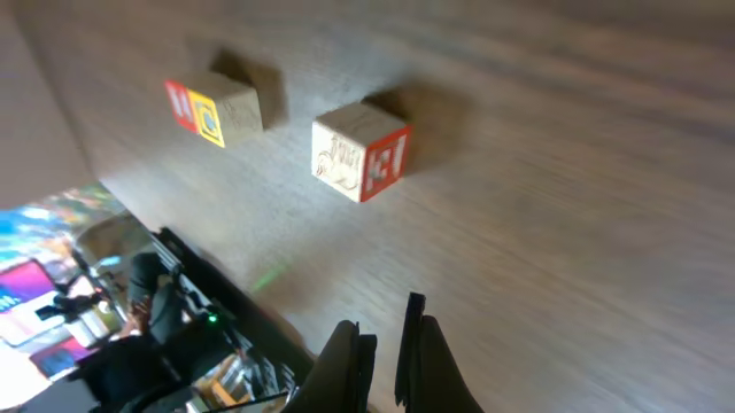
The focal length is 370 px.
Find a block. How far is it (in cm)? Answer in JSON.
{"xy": [361, 137], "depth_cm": 14.9}
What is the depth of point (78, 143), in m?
0.723
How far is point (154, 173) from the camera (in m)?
0.463
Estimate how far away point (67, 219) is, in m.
2.148
